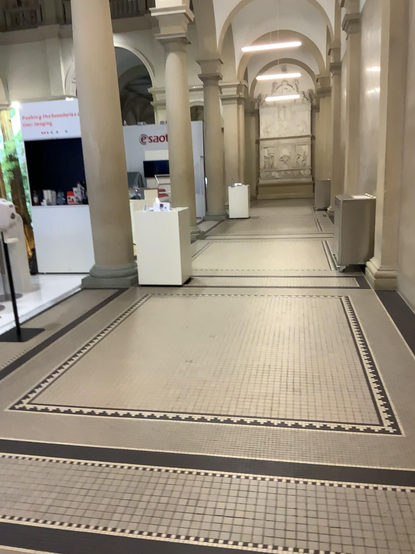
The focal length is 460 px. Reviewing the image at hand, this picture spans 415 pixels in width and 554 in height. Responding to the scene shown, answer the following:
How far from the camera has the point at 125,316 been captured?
4.87 m

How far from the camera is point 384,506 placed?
203 cm

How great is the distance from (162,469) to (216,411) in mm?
636

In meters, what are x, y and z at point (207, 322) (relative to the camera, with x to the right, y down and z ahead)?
(0.01, 0.51, 4.55)

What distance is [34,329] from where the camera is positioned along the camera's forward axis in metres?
4.55

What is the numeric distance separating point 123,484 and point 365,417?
144 centimetres

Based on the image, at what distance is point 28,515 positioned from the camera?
207cm

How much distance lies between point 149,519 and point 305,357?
1.97 metres

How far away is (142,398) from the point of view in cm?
311

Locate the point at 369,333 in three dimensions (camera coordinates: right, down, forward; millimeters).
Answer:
(1436, 548, 4066)

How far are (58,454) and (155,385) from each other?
91 centimetres

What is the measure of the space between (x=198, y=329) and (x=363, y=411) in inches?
75.2

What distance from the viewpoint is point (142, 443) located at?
2.58m

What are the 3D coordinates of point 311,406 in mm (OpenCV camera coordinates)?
(654, 848, 2885)

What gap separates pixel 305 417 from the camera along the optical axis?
9.07 feet

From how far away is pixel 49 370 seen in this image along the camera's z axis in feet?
11.9

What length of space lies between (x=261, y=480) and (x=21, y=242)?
330 centimetres

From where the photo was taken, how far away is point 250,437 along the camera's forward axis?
8.52 ft
